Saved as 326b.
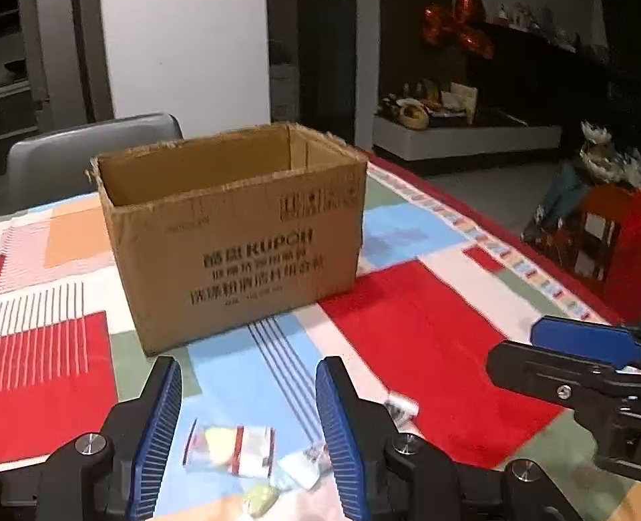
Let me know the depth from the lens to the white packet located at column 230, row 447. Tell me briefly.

27.1 centimetres, roughly.

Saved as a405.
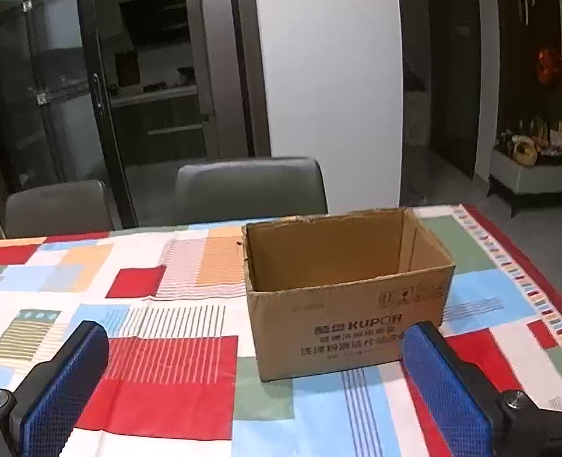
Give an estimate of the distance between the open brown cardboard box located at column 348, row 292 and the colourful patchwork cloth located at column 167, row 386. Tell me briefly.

I get 26.5 centimetres.

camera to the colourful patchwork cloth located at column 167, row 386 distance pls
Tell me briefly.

42.1 centimetres or so.

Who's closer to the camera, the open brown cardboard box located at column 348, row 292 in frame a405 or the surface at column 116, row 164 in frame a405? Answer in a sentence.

That's the open brown cardboard box located at column 348, row 292 in frame a405.

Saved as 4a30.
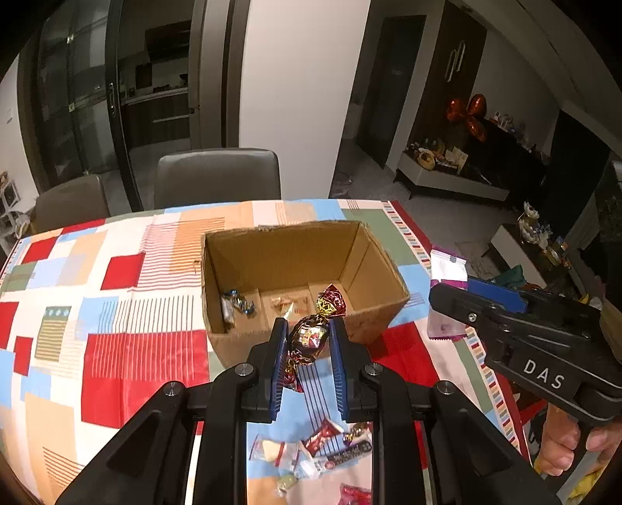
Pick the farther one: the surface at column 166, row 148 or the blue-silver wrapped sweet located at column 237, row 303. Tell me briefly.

The surface at column 166, row 148, I'd say.

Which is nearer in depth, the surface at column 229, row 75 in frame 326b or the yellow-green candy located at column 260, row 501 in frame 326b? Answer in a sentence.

The closer one is the yellow-green candy located at column 260, row 501 in frame 326b.

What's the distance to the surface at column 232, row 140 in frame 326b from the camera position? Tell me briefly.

About 43.6 centimetres from the camera.

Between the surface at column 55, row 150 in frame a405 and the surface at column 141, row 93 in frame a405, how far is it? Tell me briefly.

The distance is about 192.9 centimetres.

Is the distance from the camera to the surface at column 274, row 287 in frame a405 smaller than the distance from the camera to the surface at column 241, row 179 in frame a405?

Yes.

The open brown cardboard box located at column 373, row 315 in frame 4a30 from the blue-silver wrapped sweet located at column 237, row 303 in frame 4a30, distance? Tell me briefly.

Estimated: 21.8 centimetres.

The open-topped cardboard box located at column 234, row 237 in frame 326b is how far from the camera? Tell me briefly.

Approximately 33.0 centimetres.

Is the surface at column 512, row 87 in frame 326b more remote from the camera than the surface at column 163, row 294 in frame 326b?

Yes.

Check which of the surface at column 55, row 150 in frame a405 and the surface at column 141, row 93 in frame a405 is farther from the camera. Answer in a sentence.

The more distant is the surface at column 141, row 93 in frame a405.

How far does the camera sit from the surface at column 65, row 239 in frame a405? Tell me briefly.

Roughly 79.6 centimetres.

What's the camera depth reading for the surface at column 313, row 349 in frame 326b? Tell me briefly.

The depth is 37.5 centimetres.

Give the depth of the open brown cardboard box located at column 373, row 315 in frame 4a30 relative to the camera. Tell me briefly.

It's 26.0 centimetres away.

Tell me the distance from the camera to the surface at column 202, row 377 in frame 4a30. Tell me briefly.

I'd estimate 30.4 centimetres.

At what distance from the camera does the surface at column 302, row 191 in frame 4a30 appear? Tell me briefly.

152.4 centimetres, roughly.

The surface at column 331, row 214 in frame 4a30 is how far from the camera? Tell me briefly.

That's 61.4 centimetres.

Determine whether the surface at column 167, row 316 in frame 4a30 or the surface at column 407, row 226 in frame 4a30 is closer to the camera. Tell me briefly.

It's the surface at column 167, row 316 in frame 4a30.

